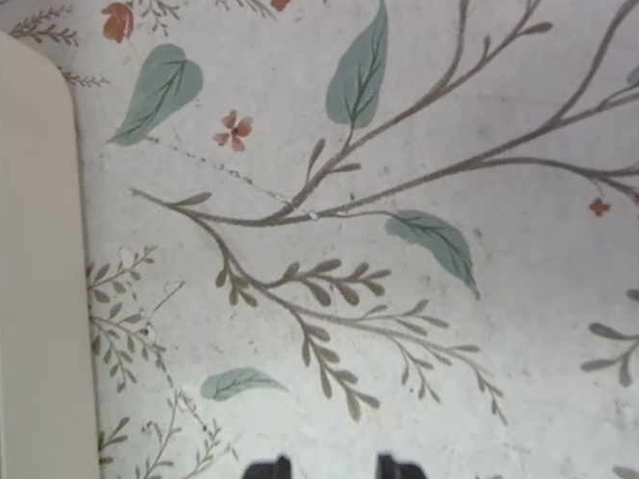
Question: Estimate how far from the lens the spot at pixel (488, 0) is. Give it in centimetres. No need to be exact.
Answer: 16cm.

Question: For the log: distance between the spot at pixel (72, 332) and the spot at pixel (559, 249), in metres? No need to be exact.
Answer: 0.13m.

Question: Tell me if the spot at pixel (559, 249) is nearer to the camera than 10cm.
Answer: Nope.

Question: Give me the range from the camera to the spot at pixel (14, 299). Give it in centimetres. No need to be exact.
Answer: 17cm.

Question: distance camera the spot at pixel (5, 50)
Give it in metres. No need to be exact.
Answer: 0.17m.

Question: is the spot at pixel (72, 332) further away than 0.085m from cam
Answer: Yep.

